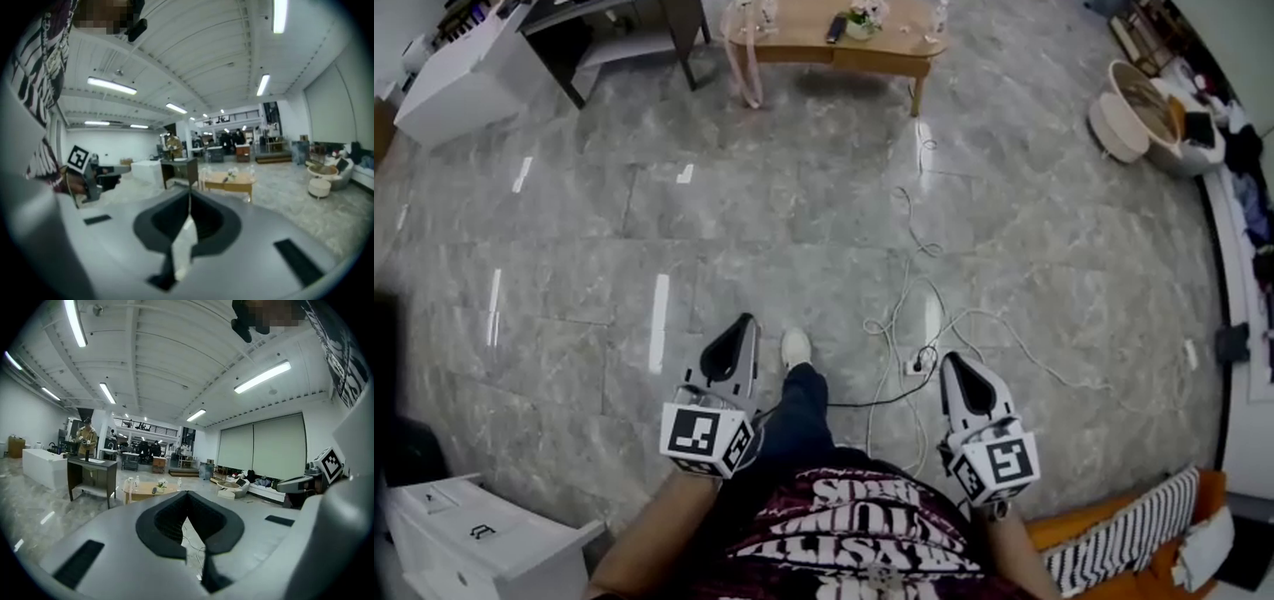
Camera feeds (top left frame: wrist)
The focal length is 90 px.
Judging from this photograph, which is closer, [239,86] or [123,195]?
[123,195]

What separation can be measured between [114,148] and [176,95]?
5.119m

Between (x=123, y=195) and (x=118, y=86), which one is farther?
(x=123, y=195)

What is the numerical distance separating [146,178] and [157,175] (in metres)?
0.505

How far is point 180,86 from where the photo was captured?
6.928ft

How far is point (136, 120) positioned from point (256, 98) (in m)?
6.292

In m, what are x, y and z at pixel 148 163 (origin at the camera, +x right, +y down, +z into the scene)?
(-1.361, 0.487, 2.956)

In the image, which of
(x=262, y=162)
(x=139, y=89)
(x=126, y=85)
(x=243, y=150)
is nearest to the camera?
(x=126, y=85)

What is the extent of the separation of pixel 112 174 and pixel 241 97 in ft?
15.247

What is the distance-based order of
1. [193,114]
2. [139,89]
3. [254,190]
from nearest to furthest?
[254,190] < [139,89] < [193,114]

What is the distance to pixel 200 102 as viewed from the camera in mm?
3236

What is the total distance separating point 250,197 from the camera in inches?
42.31

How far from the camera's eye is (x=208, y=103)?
3.630 meters

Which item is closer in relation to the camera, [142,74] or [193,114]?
[142,74]

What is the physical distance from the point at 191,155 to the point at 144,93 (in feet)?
12.831

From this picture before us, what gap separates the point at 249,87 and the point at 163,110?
3790 millimetres

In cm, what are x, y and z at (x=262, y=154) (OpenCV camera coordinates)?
(342.1, 21.7, 325.0)

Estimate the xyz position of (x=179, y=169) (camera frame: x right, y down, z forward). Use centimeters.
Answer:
(-20.0, 47.8, 211.5)

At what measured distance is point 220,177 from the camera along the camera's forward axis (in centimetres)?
147.4

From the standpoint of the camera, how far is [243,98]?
3.221 meters

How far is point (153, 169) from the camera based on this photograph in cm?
262.6

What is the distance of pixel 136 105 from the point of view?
2897mm

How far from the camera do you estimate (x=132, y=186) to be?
2454 millimetres
